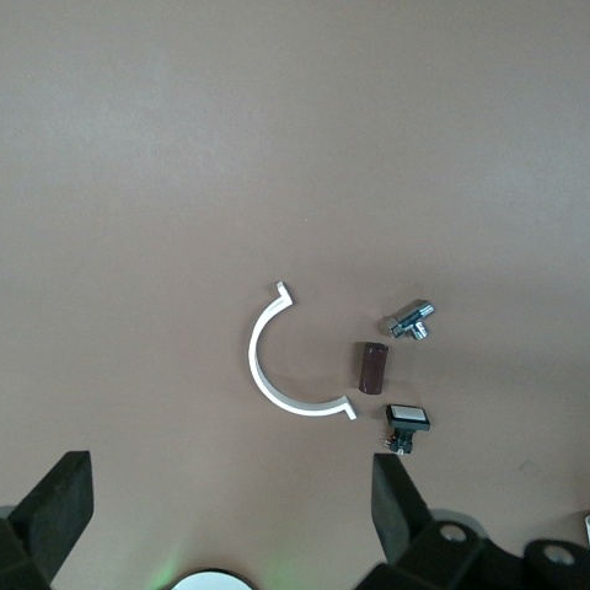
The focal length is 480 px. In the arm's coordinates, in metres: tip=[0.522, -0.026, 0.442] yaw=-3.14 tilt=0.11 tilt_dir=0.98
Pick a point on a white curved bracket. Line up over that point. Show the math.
White curved bracket: pixel (284, 301)
Where the gripper would land: (275, 286)
Gap right in the image ≈ 0.012 m
Gap up in the image ≈ -0.016 m
Image right, in the arm's axes = (cos(yaw), sin(yaw)) = (cos(-3.14), sin(-3.14)) = (-1.000, -0.002)
Image up, in the arm's axes = (-sin(yaw), cos(yaw)) = (0.002, -1.000)
Move = gap right * image right + gap up * image up = 0.012 * (-1.000, -0.002) + (-0.016) * (0.002, -1.000) = (-0.012, 0.016) m
New position = tip + move = (0.522, -0.026) + (-0.012, 0.016) = (0.510, -0.010) m
Distance to move = sqrt((-0.012)^2 + 0.016^2) = 0.02000 m
Lined up to begin with (within 0.02 m)? 0.02000 >= 0.02, so no
